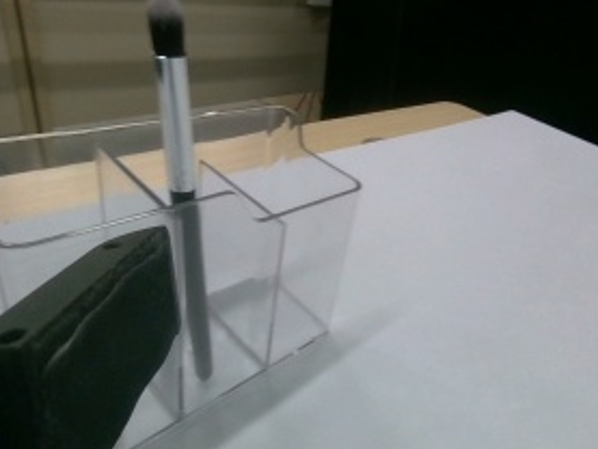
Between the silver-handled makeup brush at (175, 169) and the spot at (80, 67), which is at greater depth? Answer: the spot at (80, 67)
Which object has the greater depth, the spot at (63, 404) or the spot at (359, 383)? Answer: the spot at (359, 383)
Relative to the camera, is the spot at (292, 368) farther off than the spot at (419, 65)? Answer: no
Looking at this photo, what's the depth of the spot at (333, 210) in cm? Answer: about 18.9 centimetres
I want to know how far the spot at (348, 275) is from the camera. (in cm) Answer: about 28.4 centimetres
